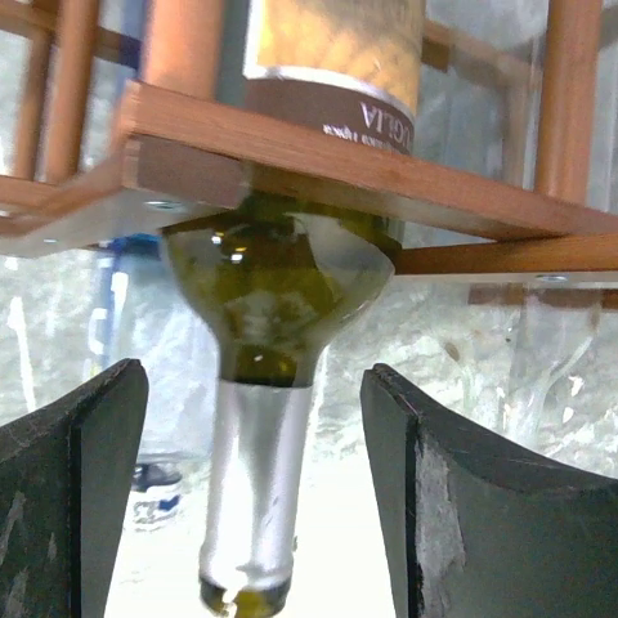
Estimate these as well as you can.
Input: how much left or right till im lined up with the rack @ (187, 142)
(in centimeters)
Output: left by 0.9
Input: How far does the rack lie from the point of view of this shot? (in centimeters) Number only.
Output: 9.1
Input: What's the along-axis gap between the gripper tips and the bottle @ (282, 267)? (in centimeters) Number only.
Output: 1.9
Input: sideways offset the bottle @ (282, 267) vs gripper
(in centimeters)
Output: right by 0.8
